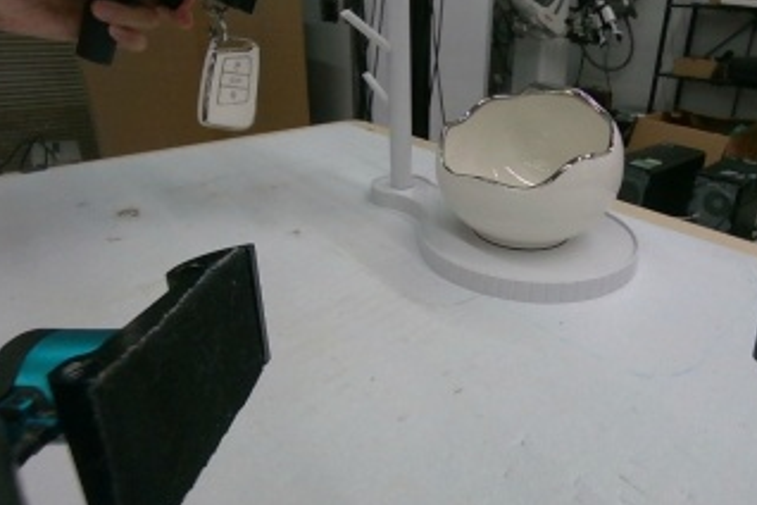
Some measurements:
How much length does the fob at (229, 86) have? Use millimeters. Reply in plain English.
Roughly 61 millimeters.
Guess how far the fob at (229, 86) is from the lens. Use millimeters. Reply in plain English.
It's 355 millimeters away.
